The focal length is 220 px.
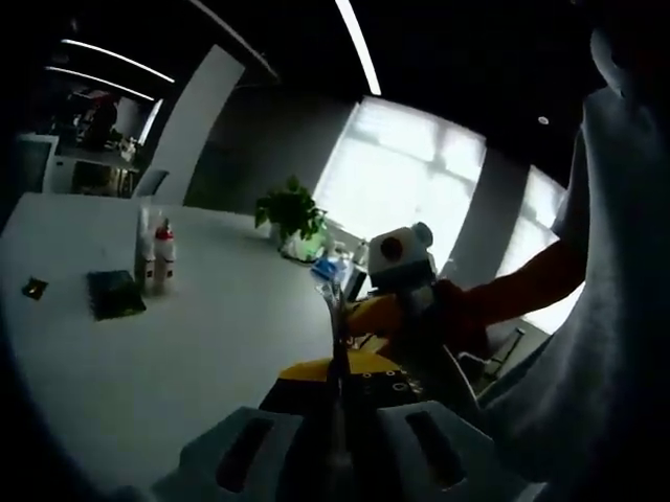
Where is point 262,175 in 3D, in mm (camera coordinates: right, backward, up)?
(-1054, -2810, 1037)

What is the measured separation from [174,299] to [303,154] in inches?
104.94

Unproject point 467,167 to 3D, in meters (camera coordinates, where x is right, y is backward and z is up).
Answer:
(1.524, -2.188, 0.982)

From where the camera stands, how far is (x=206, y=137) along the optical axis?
2.36 meters

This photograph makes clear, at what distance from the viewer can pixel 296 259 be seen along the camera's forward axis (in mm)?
1102

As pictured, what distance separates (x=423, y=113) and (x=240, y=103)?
287.1cm

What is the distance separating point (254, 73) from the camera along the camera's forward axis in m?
2.54

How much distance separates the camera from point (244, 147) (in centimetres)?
285.1

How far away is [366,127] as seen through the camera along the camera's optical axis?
253.9cm

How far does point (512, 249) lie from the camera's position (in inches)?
80.55

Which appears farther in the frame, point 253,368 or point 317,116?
point 317,116

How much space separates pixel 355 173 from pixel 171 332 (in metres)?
2.60

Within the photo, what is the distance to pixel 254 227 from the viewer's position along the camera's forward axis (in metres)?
1.37

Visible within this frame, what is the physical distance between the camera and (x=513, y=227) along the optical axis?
203.2 centimetres

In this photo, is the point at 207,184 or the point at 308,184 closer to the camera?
the point at 308,184

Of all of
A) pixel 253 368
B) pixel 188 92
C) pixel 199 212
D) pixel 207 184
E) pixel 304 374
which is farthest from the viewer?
pixel 207 184

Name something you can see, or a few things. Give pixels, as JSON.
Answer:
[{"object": "small sachet", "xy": [34, 288]}, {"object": "thin flat sheet", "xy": [337, 315]}, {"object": "dark flat packet", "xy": [113, 294]}]

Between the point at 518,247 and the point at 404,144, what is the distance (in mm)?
1883
